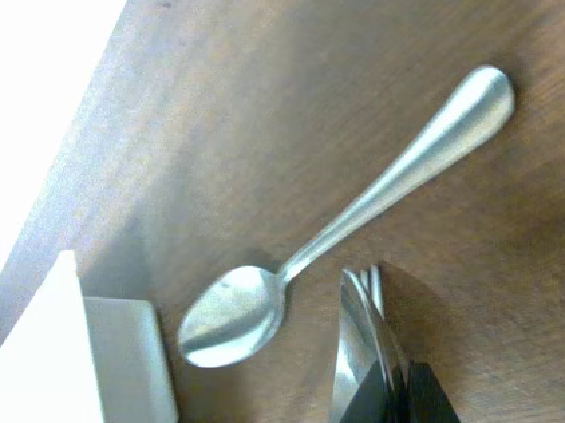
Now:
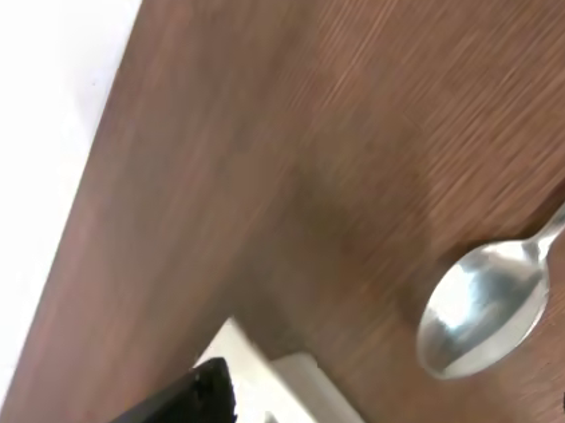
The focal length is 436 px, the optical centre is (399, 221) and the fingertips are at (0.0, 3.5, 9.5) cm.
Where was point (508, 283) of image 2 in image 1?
[249, 305]
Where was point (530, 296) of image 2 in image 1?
[258, 321]
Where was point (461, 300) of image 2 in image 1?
[217, 304]
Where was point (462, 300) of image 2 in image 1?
[218, 305]
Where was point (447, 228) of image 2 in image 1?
[244, 241]
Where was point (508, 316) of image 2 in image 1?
[240, 331]
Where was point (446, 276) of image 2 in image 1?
[219, 282]
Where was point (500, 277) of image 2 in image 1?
[245, 297]
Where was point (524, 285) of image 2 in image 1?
[259, 311]
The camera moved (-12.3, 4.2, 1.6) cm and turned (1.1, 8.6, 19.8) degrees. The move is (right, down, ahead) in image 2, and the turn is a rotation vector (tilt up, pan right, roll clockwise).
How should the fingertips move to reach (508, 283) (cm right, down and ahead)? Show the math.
Same point in image 1: (249, 305)
Lens distortion: small
Without the rotation = (249, 305) rotated by (-1.1, -8.6, -19.8) degrees = (214, 380)
Disparity in x = 214 - 508 = -294 px
Pixels from centre = 214 - 399 = -185 px
Depth = (focal length · move right - pixels from centre · move ahead) / disparity = (436 · (-12.3) - (-185) · 1.6) / (-294) = (-5362.8 - (-296)) / (-294) = -5066.8 / (-294) = 17.2 cm
Right of the camera = (x - centre x) · depth / focal length = (508 - 399) · 17.2 / 436 = 4.3 cm
Down from the camera = (y - centre y) · depth / focal length = (283 - 221) · 17.2 / 436 = 2.4 cm
Offset = (right, down, depth) - fingertips = (4.3, 2.4, 17.2) - (0.0, 3.5, 9.5) = (4.3, -1.1, 7.7) cm
Is that point where the fingertips would close? no
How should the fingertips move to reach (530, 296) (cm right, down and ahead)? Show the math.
Same point in image 1: (258, 321)
Lens distortion: small
Without the rotation = (258, 321) rotated by (-1.1, -8.6, -19.8) degrees = (229, 392)
Disparity in x = 229 - 530 = -301 px
Pixels from centre = 229 - 399 = -170 px
Depth = (focal length · move right - pixels from centre · move ahead) / disparity = (436 · (-12.3) - (-170) · 1.6) / (-301) = (-5362.8 - (-272)) / (-301) = -5090.8 / (-301) = 16.9 cm
Right of the camera = (x - centre x) · depth / focal length = (530 - 399) · 16.9 / 436 = 5.1 cm
Down from the camera = (y - centre y) · depth / focal length = (296 - 221) · 16.9 / 436 = 2.9 cm
Offset = (right, down, depth) - fingertips = (5.1, 2.9, 16.9) - (0.0, 3.5, 9.5) = (5.1, -0.6, 7.4) cm
Is that point where the fingertips would close? no
